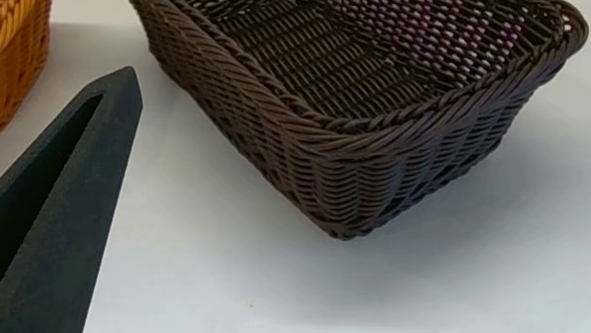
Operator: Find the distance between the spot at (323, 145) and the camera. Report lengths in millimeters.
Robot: Approx. 259 millimeters
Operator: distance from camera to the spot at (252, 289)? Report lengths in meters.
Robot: Approx. 0.307 meters
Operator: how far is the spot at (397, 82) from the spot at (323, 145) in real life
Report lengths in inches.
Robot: Approx. 6.6 inches
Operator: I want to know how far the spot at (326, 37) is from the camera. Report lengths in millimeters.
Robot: Approx. 451 millimeters
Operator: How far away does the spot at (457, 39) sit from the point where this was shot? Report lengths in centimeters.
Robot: Approx. 38.3 centimeters
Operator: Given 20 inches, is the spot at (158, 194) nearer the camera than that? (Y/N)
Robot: Y
